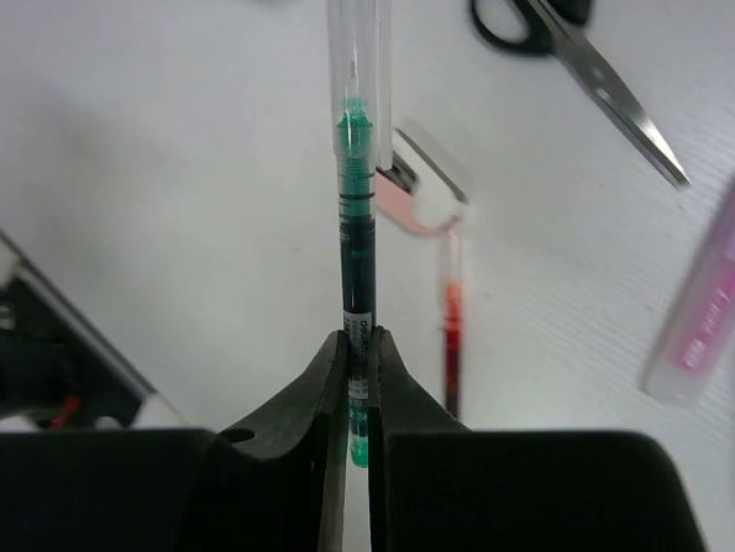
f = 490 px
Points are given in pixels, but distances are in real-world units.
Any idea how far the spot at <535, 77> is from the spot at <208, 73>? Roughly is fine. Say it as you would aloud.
twenty-three centimetres

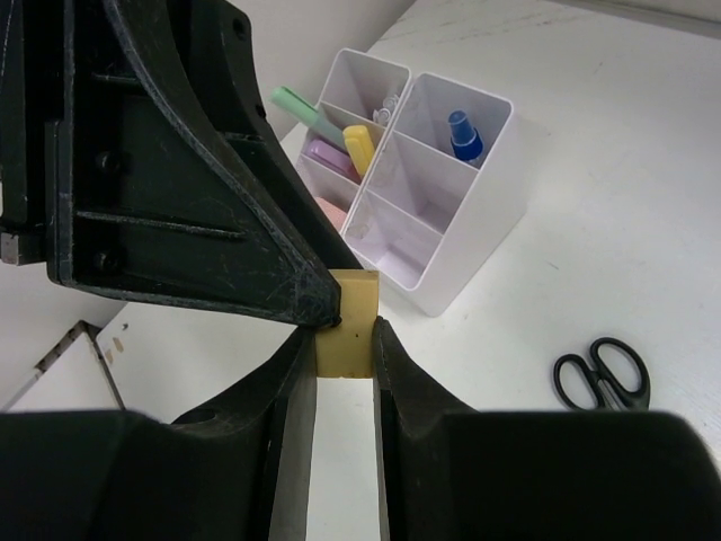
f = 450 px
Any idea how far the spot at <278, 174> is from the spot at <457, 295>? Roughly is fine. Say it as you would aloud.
twenty-nine centimetres

